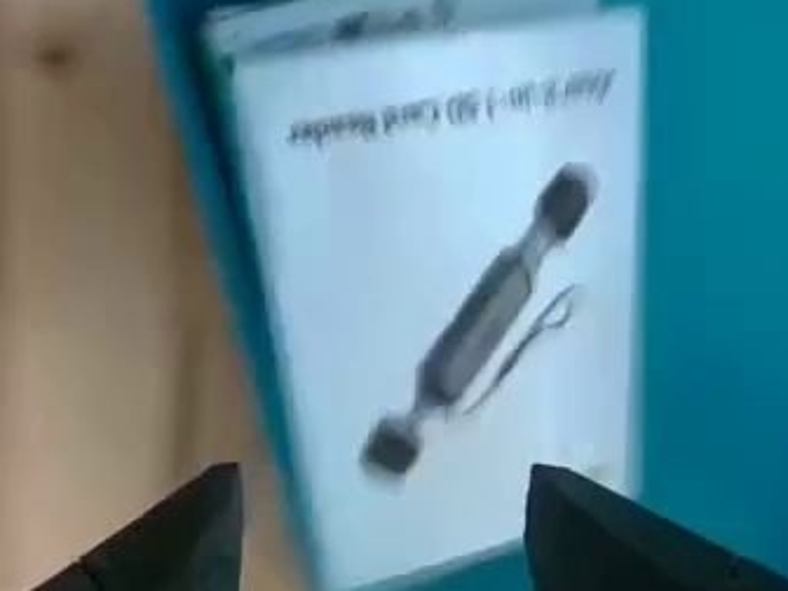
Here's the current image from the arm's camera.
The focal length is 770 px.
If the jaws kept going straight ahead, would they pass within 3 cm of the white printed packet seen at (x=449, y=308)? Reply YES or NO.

YES

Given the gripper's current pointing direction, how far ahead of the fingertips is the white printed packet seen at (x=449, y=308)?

70 mm

